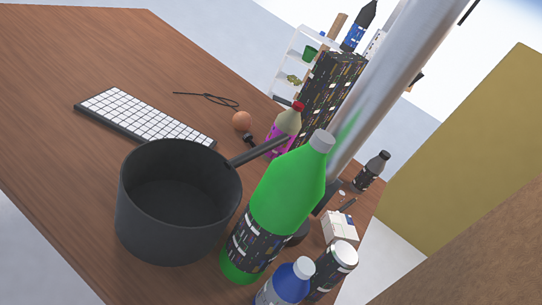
farther of the keyboard at (x=137, y=118) and the pot at (x=178, y=198)	keyboard
larger camera distance the bottle at (x=286, y=125) or point (x=313, y=194)	bottle at (x=286, y=125)
farther of point (x=158, y=147) and point (x=431, y=23)	point (x=158, y=147)
point (x=7, y=260) depth from viewpoint (meters)	1.036
closer: point (x=502, y=145) or point (x=391, y=208)	point (x=502, y=145)
point (x=74, y=93) camera range (meters)	0.705
direct distance the pot at (x=178, y=198)–point (x=74, y=93) (meters)	0.378
